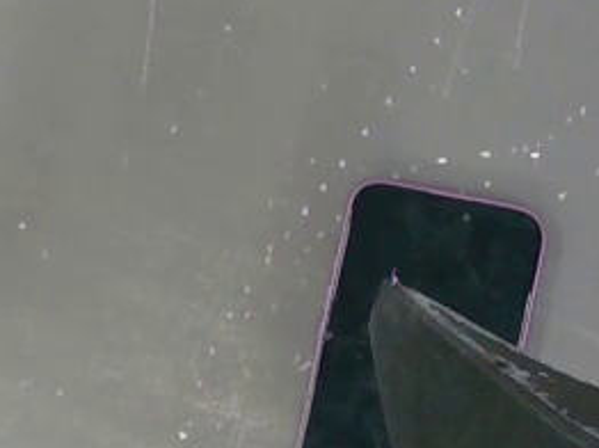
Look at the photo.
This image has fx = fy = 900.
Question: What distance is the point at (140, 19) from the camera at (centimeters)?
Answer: 37.8 cm.

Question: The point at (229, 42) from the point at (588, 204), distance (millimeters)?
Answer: 151 mm.

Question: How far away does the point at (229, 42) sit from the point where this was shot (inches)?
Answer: 14.7 in.

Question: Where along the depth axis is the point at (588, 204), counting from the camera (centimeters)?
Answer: 35.3 cm.

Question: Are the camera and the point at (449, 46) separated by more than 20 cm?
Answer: Yes.

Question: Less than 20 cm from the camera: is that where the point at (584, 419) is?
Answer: Yes.

